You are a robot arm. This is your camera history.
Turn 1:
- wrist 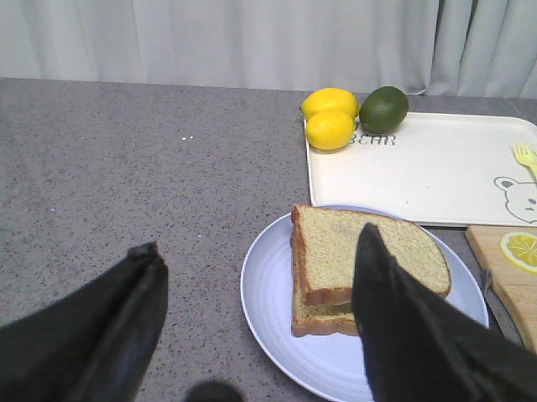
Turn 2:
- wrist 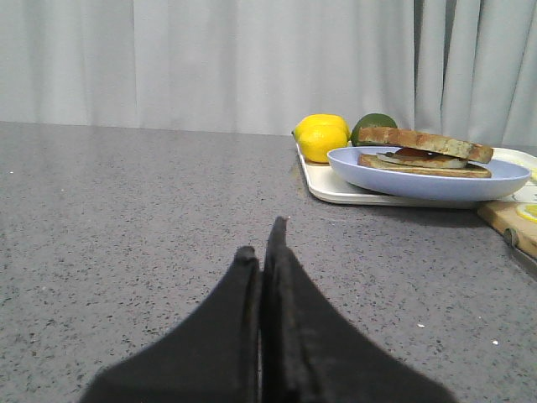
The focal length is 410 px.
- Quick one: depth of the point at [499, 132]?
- 807 millimeters.
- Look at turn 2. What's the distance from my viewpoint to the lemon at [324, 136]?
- 582 millimeters.
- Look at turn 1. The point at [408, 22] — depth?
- 691 millimeters.
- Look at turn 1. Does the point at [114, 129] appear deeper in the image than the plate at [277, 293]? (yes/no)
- Yes.
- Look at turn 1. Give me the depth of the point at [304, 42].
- 715 millimeters.
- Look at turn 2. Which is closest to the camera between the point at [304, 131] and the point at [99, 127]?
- The point at [304, 131].
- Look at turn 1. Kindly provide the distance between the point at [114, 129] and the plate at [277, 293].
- 392 millimeters.
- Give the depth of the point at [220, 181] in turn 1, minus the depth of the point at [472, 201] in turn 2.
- 136 millimeters.
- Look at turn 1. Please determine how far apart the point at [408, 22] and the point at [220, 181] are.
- 423 millimeters.
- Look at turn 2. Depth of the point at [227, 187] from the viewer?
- 498 millimeters.
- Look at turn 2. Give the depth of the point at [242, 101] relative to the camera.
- 767 millimeters.
